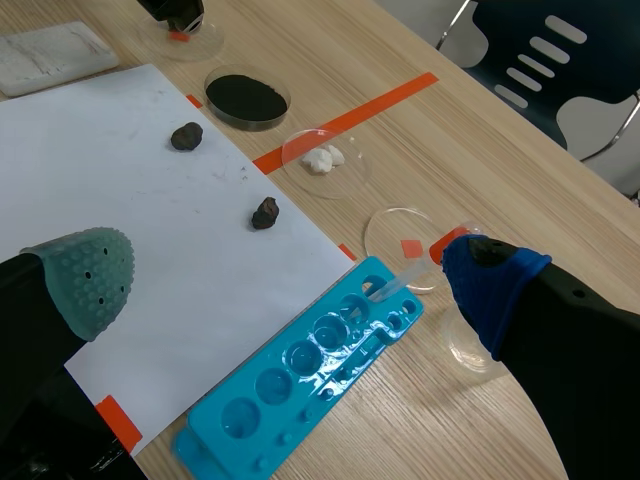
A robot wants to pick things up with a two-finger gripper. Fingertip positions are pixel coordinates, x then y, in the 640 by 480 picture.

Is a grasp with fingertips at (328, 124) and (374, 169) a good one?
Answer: No

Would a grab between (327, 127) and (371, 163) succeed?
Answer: No

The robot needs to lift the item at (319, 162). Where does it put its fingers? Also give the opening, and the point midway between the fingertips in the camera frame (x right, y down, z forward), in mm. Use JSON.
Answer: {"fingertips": [[310, 181], [329, 141]], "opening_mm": 62, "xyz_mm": [-6, -79, 399]}

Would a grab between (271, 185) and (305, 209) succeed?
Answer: No

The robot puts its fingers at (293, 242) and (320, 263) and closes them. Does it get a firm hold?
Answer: No

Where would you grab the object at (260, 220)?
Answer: [[248, 205], [283, 232]]

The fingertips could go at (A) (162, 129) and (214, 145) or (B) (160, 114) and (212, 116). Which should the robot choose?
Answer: A

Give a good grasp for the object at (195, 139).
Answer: [[159, 138], [213, 141]]

